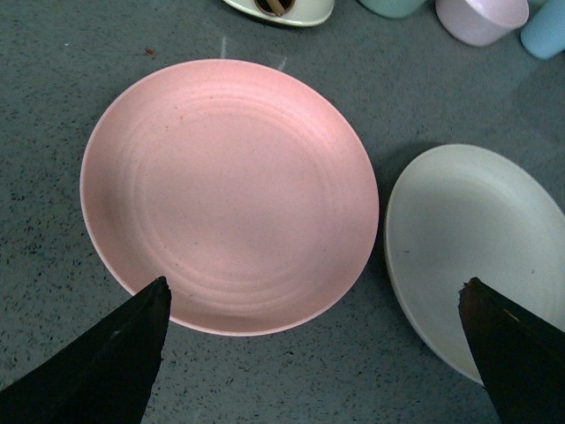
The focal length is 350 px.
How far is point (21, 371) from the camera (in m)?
0.205
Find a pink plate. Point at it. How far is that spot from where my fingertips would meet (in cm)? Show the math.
Where the fingertips would meet: pixel (313, 291), depth ≈ 10.2 cm
Pink plate: pixel (228, 185), depth ≈ 28.5 cm
Forward = object depth - fingertip depth = 28.5 - 10.2 = 18.3 cm
Right of the fingertips ≈ -5.3 cm
Down from the fingertips ≈ -4.7 cm
Total distance = √(forward² + right² + down²) = √(18.3² + (-5.3)² + (-4.7)²) = 19.6 cm
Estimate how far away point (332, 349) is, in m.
0.262
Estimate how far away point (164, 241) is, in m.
0.254
